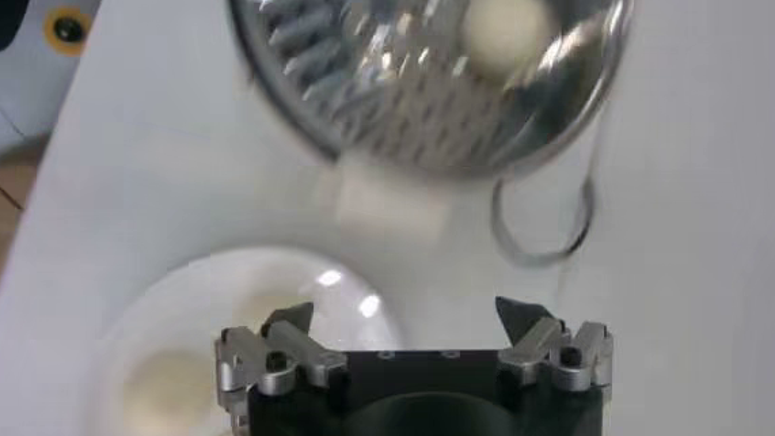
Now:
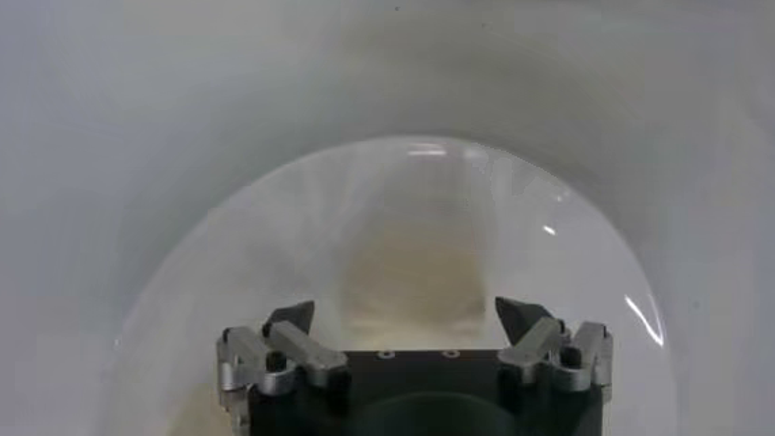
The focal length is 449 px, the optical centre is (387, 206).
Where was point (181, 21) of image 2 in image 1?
[177, 164]
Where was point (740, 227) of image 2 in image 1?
[465, 319]
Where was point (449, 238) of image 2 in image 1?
[297, 300]
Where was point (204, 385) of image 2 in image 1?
[147, 358]
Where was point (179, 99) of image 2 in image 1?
[167, 205]
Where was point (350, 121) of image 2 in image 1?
[257, 230]
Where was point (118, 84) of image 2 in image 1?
[136, 192]
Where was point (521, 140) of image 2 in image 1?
[348, 254]
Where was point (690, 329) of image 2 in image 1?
hidden
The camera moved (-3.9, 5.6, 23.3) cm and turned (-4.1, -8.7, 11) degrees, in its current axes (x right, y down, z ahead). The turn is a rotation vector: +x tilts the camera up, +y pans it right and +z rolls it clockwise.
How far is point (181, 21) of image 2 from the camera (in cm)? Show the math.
Match in image 1: (177, 164)
Lens distortion: small
Corrected for the turn = (177, 164) rotated by (4.1, 8.7, -11) degrees = (247, 167)
Shift in y = 167 - 21 = 146 px
Pixels from centre = 167 - 206 = -39 px
Depth = (focal length * move down - pixels from centre * move ahead) / shift = (449 * 5.6 - (-39) * 23.3) / 146 = (2514.4 - (-908.7)) / 146 = 3423.1 / 146 = 23.4 cm
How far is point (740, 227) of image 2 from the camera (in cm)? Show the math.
Match in image 1: (465, 319)
Lens distortion: small
Corrected for the turn = (465, 319) rotated by (4.1, 8.7, -11) degrees = (554, 266)
Shift in x = 554 - 740 = -186 px
Pixels from centre = 554 - 387 = 167 px
Depth = (focal length * move right - pixels from centre * move ahead) / shift = (449 * (-3.9) - 167 * 23.3) / (-186) = (-1751.1 - 3891.1) / (-186) = -5642.2 / (-186) = 30.3 cm
